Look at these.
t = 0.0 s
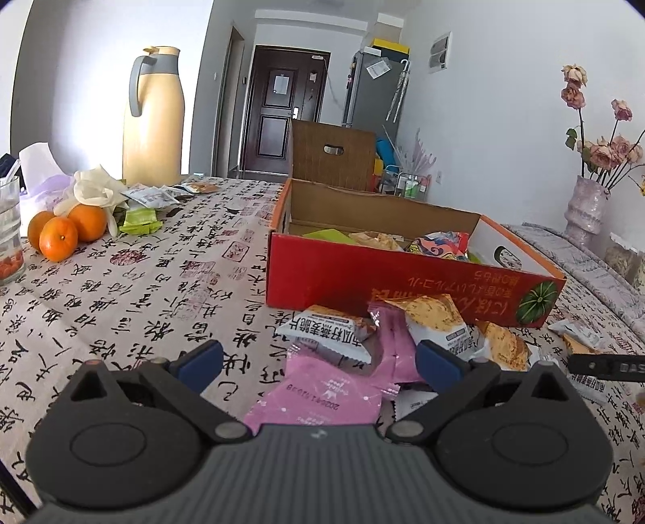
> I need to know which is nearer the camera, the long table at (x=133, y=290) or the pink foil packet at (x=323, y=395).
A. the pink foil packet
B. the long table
A
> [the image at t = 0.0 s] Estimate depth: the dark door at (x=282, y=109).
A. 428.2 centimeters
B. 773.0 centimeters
A
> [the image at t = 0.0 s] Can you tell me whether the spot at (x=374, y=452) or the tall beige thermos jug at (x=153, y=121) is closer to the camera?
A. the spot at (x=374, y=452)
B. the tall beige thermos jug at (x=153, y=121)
A
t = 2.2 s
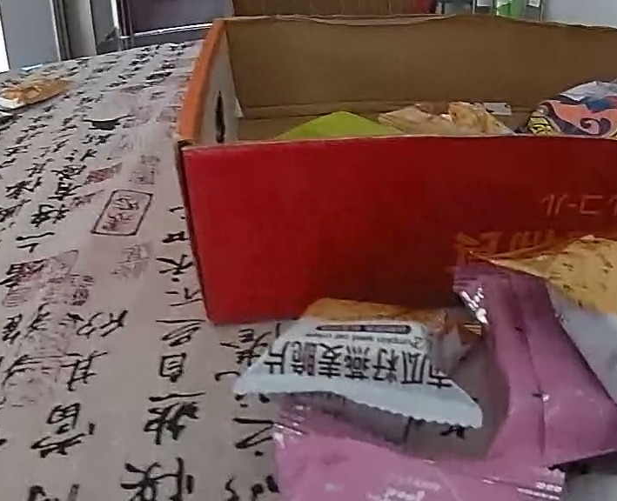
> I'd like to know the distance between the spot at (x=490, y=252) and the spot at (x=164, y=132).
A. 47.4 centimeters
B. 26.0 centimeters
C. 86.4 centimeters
B
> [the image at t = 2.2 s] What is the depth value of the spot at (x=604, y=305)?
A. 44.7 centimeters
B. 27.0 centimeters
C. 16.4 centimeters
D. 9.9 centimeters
C
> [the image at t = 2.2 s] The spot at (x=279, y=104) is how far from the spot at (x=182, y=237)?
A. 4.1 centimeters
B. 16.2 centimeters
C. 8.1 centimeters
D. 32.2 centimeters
B
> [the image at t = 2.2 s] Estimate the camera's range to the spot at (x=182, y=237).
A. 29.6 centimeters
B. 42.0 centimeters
A
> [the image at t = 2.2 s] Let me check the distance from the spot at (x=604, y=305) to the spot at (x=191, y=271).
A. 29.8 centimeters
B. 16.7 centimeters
B
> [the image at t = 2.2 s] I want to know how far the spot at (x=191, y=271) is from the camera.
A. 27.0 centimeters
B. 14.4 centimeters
A
